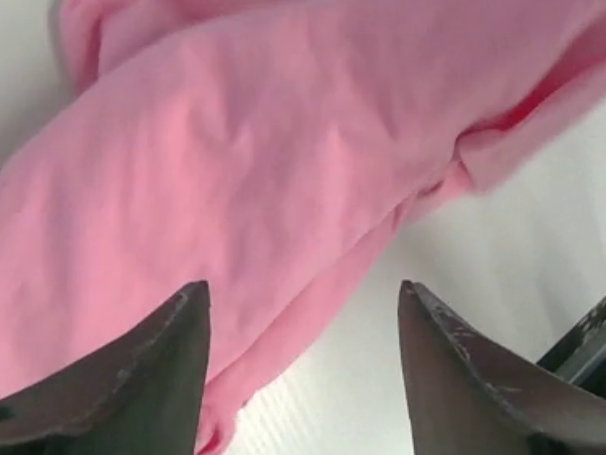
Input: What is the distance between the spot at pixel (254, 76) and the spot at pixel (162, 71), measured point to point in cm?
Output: 4.4
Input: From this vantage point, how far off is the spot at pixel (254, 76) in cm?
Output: 30.8
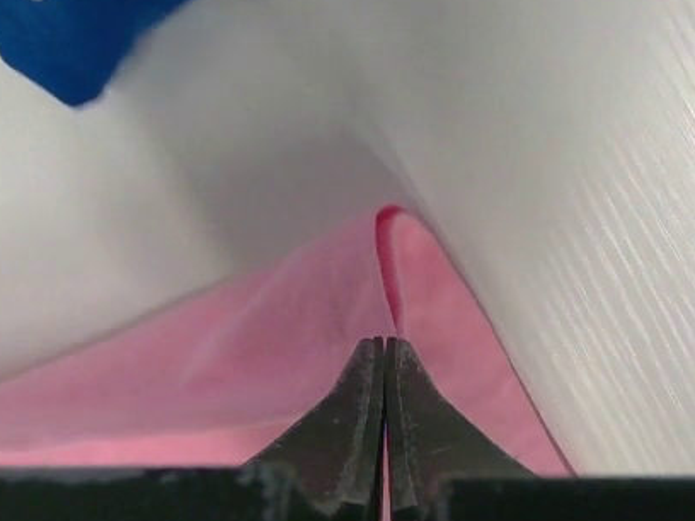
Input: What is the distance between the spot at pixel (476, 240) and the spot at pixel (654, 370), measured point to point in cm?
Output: 5.9
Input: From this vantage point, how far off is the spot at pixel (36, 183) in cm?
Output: 23.7
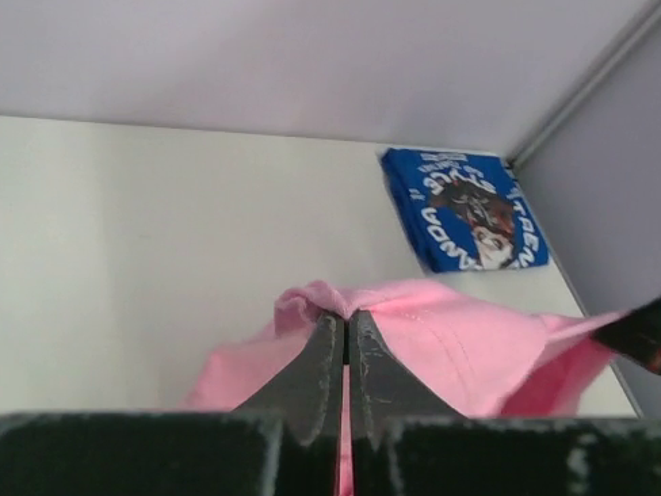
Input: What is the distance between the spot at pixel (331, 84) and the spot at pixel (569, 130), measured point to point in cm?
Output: 46.7
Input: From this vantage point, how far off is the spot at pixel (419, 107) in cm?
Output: 84.3
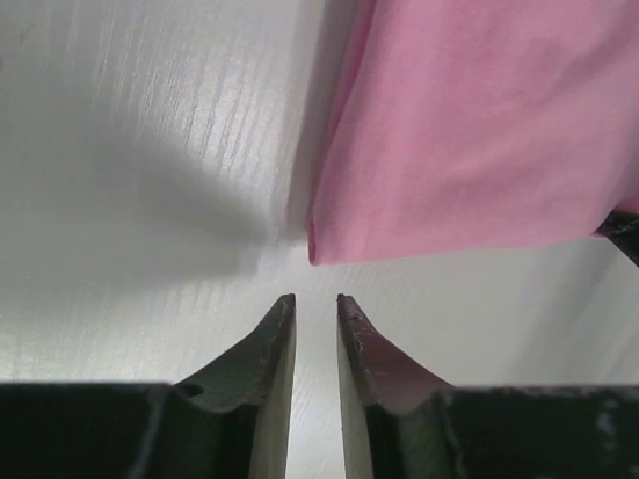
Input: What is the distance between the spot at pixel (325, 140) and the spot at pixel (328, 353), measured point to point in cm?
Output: 9.6
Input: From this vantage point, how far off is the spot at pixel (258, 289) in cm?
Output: 15.4
